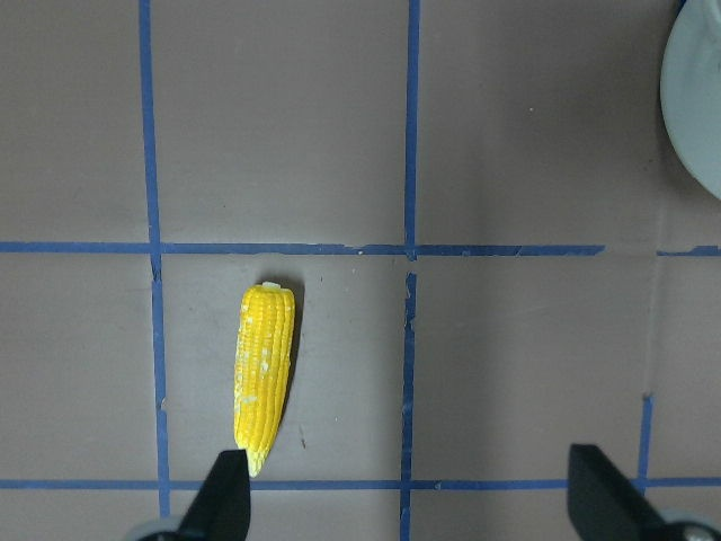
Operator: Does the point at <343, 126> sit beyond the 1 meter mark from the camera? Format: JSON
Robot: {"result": false}
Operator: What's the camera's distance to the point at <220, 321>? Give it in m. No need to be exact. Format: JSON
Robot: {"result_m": 0.50}
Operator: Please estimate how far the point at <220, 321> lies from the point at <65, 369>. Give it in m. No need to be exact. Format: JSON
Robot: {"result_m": 0.16}
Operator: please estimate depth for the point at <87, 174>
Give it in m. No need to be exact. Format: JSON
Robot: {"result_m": 0.48}
